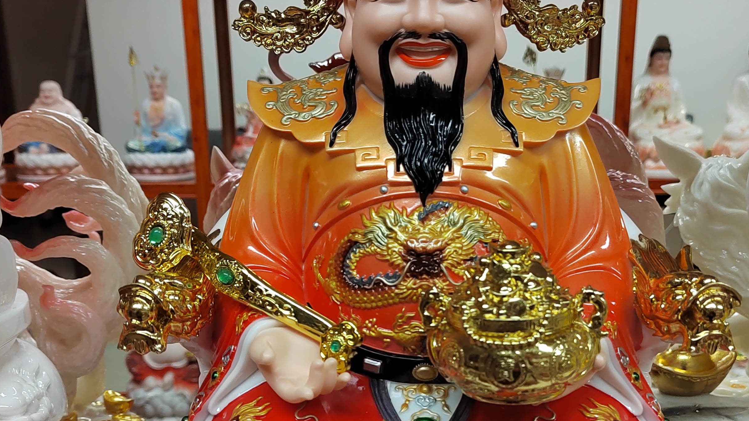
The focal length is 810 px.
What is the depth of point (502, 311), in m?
0.427
